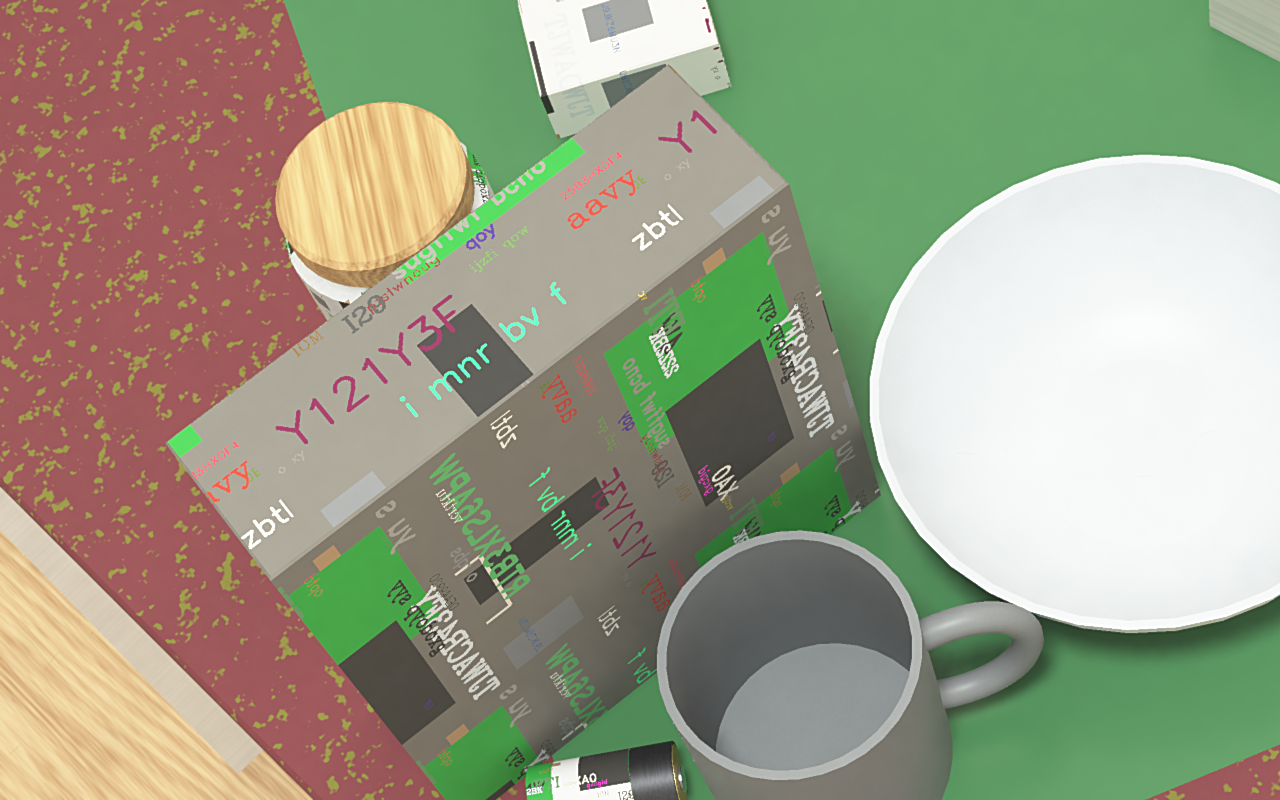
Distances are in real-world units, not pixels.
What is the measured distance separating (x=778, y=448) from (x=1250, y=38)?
26.4 cm

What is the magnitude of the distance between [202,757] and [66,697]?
12.7cm

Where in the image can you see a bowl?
(1096, 394)

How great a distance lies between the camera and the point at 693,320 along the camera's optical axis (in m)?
0.784

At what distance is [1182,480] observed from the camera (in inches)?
36.15

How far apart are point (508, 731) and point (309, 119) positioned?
0.301m

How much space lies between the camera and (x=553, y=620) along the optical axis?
857 mm

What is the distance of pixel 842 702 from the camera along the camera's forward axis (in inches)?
35.67

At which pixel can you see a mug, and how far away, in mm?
(822, 673), 912 mm

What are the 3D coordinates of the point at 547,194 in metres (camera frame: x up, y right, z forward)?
(0.060, -0.027, 0.780)

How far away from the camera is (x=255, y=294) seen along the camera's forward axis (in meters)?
1.039

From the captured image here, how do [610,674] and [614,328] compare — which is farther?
[610,674]

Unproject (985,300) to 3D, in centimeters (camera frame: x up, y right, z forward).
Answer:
(3.5, 12.1, 94.0)

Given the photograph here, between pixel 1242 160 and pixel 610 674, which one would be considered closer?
pixel 610 674

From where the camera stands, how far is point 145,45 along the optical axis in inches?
43.64

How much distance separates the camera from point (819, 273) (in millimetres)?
991

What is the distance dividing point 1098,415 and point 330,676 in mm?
286

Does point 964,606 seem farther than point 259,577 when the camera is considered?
No

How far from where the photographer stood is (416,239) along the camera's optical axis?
2.899ft
